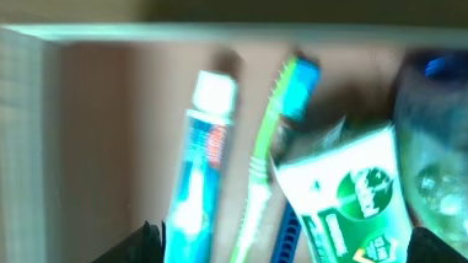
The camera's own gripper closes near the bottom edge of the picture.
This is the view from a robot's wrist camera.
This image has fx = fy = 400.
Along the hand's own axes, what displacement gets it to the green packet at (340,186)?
0.027 m right, 0.042 m down, 0.089 m forward
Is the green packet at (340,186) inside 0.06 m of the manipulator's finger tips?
no
